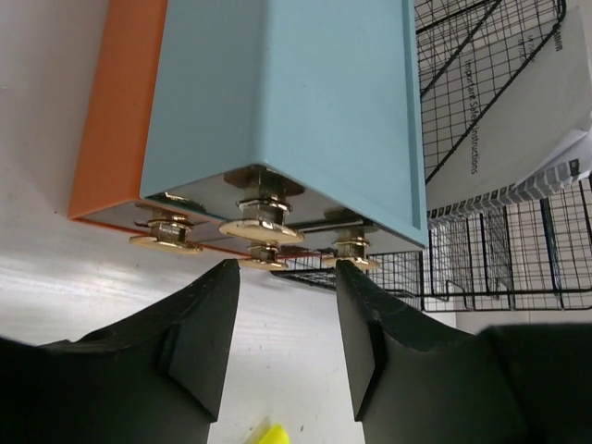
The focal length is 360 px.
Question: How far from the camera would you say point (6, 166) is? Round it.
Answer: 18 cm

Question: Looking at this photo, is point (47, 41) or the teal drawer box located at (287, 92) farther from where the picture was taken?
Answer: Point (47, 41)

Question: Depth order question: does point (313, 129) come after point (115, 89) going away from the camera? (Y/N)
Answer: N

